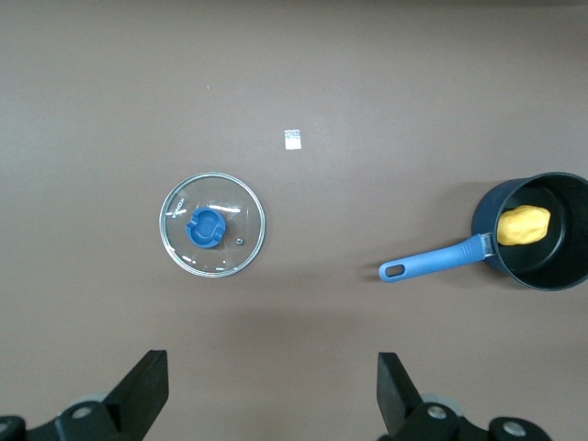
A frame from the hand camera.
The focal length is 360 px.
(1) Gripper needs to face the lid @ (211,236). What's the shift across and up/down?
(A) right by 119 millimeters / up by 11 millimeters (B) left by 119 millimeters / up by 11 millimeters
Solution: B
(2) Forward distance along the tool axis, fingertips to the lid @ (211,236)?
(A) 225 millimeters (B) 378 millimeters
Solution: B
